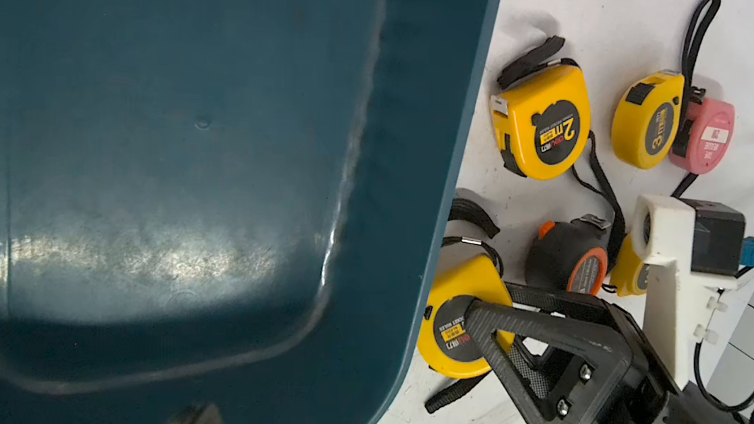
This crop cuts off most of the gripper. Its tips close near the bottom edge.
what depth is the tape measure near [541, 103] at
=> about 25.9 centimeters
